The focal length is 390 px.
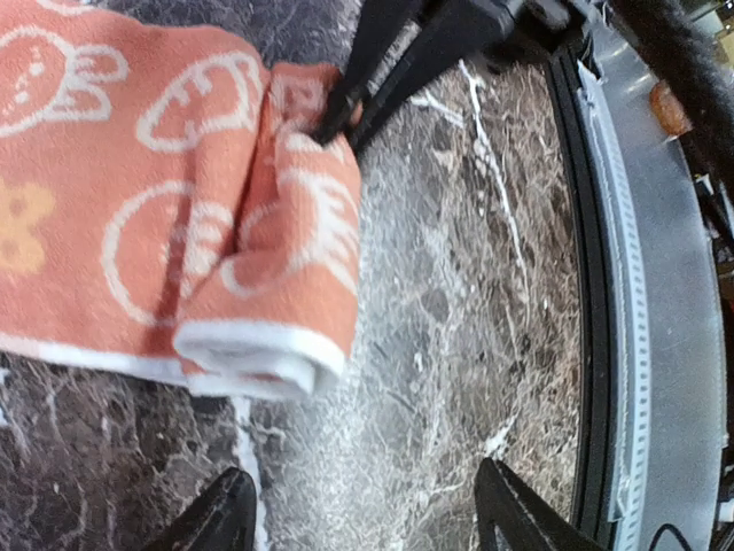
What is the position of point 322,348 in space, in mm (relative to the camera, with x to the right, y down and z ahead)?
(-8, 17, 90)

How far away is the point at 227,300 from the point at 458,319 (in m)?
0.123

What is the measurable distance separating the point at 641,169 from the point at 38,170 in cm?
53.5

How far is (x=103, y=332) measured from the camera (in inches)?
4.06

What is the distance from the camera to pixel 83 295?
0.100 m

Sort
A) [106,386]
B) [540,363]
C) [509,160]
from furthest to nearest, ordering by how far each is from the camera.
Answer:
1. [509,160]
2. [540,363]
3. [106,386]

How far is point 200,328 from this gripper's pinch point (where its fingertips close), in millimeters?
59

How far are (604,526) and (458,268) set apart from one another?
23.7 centimetres

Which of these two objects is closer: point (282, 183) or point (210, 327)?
point (210, 327)

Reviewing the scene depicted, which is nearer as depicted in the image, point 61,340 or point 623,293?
point 61,340

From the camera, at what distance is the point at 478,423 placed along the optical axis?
180 millimetres

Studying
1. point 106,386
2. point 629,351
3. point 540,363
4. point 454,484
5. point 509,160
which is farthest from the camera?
point 629,351

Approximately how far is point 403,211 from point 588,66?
411 mm

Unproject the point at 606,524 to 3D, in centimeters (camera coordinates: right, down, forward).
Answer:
(18.9, 18.7, 21.7)

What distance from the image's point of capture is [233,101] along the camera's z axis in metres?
0.123

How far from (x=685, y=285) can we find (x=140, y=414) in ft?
1.811

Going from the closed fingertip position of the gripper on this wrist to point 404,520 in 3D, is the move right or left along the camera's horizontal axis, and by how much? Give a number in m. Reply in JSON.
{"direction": "right", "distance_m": 0.018}

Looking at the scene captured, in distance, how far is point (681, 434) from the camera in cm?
30.4

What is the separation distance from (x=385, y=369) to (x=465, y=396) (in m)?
0.047

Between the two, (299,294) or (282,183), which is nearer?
(299,294)

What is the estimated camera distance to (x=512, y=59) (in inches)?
5.78

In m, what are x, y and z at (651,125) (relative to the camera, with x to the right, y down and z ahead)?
(0.471, -0.241, 0.474)

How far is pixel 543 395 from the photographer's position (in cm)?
20.6

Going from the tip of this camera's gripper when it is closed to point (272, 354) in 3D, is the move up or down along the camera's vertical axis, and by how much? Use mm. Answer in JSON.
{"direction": "up", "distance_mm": 36}

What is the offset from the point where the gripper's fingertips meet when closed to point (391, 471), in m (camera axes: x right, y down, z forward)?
(0.012, 0.028, 0.061)

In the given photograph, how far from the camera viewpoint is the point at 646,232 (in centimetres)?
33.3

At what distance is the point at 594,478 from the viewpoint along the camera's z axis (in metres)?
0.218
